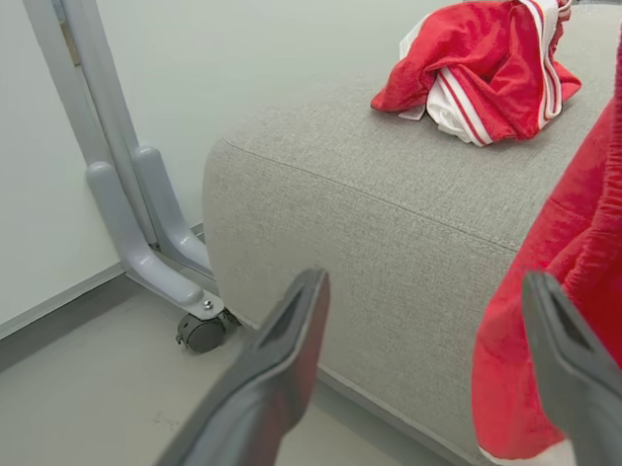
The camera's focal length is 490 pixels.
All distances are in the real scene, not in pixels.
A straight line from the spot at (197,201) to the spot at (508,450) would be 71 centimeters long.
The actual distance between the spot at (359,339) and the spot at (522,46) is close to 29 centimeters.
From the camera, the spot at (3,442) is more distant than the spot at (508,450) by 39 centimeters.
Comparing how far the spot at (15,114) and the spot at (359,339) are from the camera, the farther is the spot at (15,114).
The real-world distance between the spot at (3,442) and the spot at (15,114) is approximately 40 centimeters.
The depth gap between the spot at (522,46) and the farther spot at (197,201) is 49 centimeters.
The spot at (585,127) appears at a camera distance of 41 centimeters.
